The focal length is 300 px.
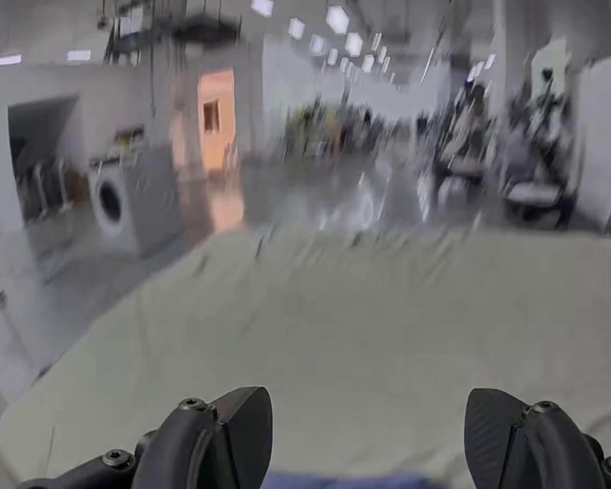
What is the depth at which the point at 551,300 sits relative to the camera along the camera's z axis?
1.975 feet

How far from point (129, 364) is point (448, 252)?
37.58 inches

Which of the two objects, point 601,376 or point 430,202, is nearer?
point 601,376

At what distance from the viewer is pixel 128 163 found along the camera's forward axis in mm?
2074

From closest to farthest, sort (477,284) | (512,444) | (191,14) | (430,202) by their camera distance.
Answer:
(512,444)
(477,284)
(430,202)
(191,14)

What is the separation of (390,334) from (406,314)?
0.266 ft

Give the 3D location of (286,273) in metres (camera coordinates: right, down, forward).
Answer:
(-0.055, 0.081, 0.873)

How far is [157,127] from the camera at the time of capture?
6.666m

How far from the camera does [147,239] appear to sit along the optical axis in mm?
2378

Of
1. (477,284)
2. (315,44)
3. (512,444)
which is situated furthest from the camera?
(315,44)

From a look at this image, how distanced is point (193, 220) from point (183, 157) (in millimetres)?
4683

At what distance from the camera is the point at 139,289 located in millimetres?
847

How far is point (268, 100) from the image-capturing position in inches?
270.49

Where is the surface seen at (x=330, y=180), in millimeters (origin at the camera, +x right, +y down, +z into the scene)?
(385, -1063, 4950)

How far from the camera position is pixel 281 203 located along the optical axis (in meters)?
3.788

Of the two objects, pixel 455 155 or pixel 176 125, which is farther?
pixel 176 125

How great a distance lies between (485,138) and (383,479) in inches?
181.05

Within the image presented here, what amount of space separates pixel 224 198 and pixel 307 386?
4.130 meters

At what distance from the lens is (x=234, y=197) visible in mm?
4311

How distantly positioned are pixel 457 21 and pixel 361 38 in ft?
7.886

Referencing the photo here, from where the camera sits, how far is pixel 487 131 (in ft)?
12.073

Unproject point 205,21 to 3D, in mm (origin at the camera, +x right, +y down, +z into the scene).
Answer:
(-2371, -4650, 5208)

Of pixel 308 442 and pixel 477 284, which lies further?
pixel 477 284
